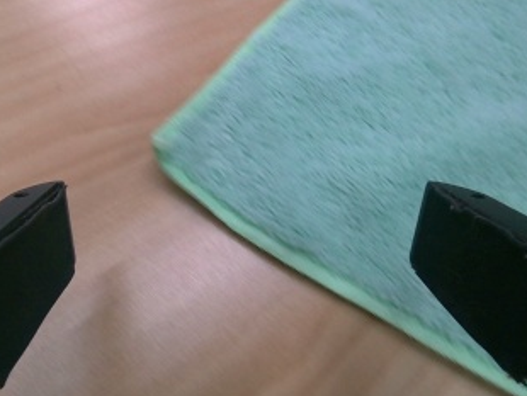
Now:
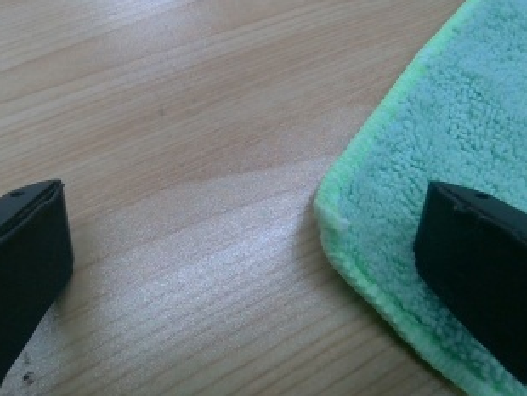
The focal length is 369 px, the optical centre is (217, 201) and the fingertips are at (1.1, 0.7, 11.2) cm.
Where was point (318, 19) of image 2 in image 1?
[182, 16]
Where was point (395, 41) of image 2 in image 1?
[236, 29]
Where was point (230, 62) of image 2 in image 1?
[129, 45]
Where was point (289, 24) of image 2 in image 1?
[160, 21]
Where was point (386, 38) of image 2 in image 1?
[230, 27]
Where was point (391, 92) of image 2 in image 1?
[227, 62]
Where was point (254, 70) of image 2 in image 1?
[140, 52]
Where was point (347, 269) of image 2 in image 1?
[177, 177]
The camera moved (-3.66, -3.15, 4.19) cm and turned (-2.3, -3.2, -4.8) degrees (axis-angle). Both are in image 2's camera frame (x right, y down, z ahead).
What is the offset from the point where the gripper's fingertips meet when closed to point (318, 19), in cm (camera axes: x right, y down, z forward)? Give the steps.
Match in image 1: (182, 16)
Lens distortion: small
With the camera's turn undone = (182, 16) rotated by (2.3, 3.2, 4.8) degrees = (219, -4)
Disparity in x = 219 - 318 = -99 px
Pixels from centre = 219 - 217 = 2 px
Depth = (focal length · move right - pixels from centre · move ahead) / disparity = (369 · (-3.66) - 2 · 4.19) / (-99) = (-1350.54 - 8.38) / (-99) = -1358.92 / (-99) = 13.7 cm
Right of the camera = (x - centre x) · depth / focal length = (318 - 217) · 13.7 / 369 = 3.7 cm
Down from the camera = (y - centre y) · depth / focal length = (19 - 201) · 13.7 / 369 = -6.8 cm
From the fingertips = (right, down, depth) - fingertips = (3.7, -6.8, 13.7) - (1.1, 0.7, 11.2) = (2.6, -7.5, 2.5) cm
If I closed now, would that point be between the fingertips? no
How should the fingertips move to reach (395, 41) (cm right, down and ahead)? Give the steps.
Match in image 1: (236, 29)
Lens distortion: small
With the camera's turn undone = (236, 29) rotated by (2.3, 3.2, 4.8) degrees = (273, 13)
Disparity in x = 273 - 395 = -122 px
Pixels from centre = 273 - 217 = 56 px
Depth = (focal length · move right - pixels from centre · move ahead) / disparity = (369 · (-3.66) - 56 · 4.19) / (-122) = (-1350.54 - 234.64) / (-122) = -1585.18 / (-122) = 13.0 cm
Right of the camera = (x - centre x) · depth / focal length = (395 - 217) · 13.0 / 369 = 6.3 cm
Down from the camera = (y - centre y) · depth / focal length = (41 - 201) · 13.0 / 369 = -5.6 cm
From the fingertips = (right, down, depth) - fingertips = (6.3, -5.6, 13.0) - (1.1, 0.7, 11.2) = (5.2, -6.3, 1.8) cm
If I closed now, would that point be between the fingertips? no
